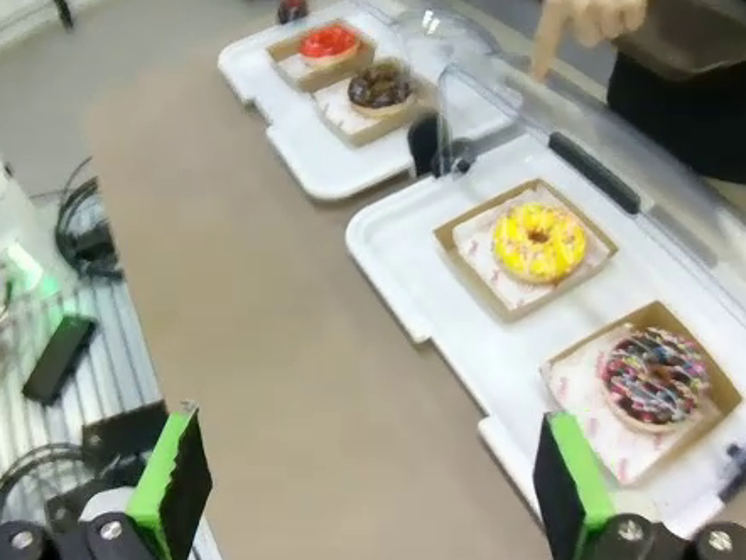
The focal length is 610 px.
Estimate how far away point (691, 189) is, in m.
0.392
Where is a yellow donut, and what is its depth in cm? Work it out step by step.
Location: (537, 236)
Opposite edges: (493, 244), (584, 244)
Size in pixels = 584 − 493 = 91 px
True size ≈ 9.2 cm
Distance from the camera = focal length × true size ÷ size in pixels = 610 × 9.2 ÷ 91 = 61.7 cm
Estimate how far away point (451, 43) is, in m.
0.585
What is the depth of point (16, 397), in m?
0.801
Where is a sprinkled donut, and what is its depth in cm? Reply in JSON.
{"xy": [654, 371], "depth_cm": 45.8}
